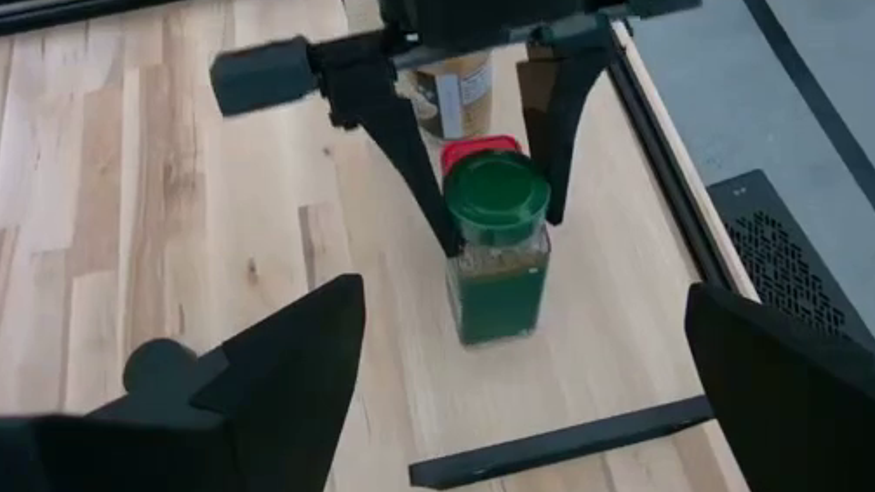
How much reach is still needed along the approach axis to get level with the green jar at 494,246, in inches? 4.6
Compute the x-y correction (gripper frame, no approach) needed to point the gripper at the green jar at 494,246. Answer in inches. left 0.1, then down 1.6
